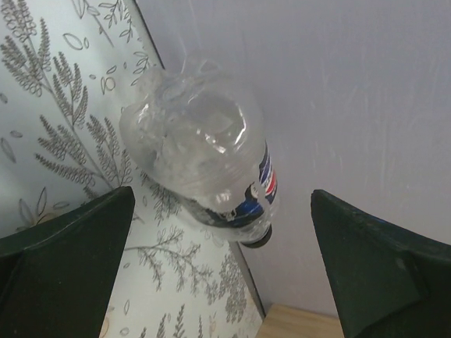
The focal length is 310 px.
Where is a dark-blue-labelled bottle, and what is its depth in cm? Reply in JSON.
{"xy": [202, 158], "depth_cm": 13.6}
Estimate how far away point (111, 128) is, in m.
0.14
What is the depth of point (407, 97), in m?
0.17
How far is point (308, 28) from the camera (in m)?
0.16
